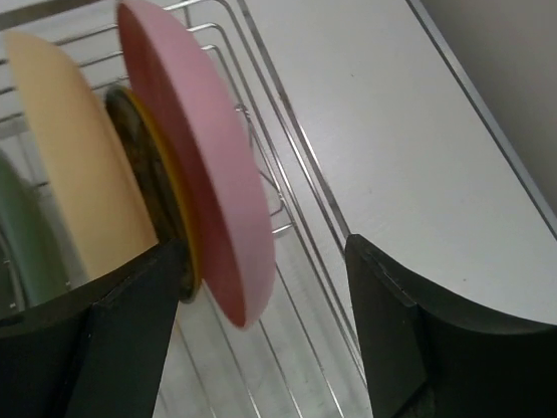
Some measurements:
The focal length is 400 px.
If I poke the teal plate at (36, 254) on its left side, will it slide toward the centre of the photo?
yes

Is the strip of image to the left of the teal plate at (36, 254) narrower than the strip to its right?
yes

